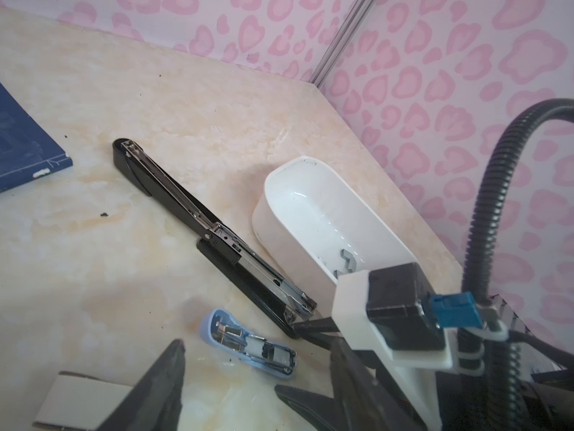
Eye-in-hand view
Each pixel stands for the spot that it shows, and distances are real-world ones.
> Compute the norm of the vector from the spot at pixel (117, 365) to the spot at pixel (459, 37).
32.2 in
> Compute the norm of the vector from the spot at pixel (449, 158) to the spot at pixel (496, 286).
11.8 in
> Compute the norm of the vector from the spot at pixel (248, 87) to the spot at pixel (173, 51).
6.5 in
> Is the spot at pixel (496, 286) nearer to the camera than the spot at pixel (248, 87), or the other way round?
the spot at pixel (248, 87)
